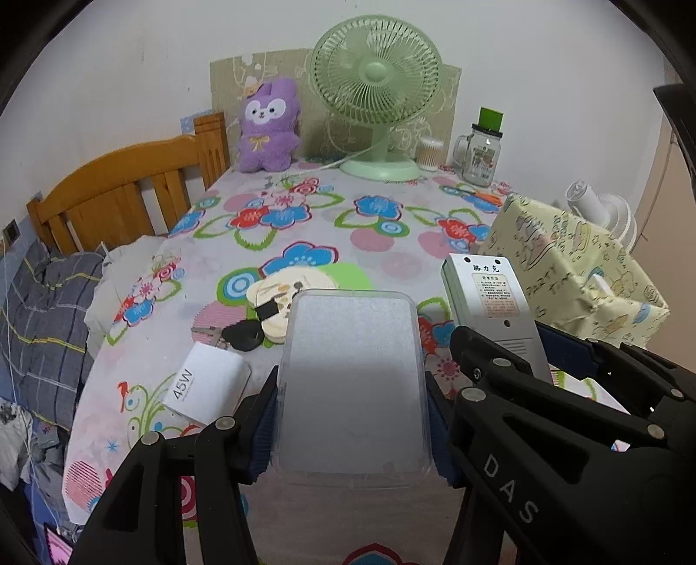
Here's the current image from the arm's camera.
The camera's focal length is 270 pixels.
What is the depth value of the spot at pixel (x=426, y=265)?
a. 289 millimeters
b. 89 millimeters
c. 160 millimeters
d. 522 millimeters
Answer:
a
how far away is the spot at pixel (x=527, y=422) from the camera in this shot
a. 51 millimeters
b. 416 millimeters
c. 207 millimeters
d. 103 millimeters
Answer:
a
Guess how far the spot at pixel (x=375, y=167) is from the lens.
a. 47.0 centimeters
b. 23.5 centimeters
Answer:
a
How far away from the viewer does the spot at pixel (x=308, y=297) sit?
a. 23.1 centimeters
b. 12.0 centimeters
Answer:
b
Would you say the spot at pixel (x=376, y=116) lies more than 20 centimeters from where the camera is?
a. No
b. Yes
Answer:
b
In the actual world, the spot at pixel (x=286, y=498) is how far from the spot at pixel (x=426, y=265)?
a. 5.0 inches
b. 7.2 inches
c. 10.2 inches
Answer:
c
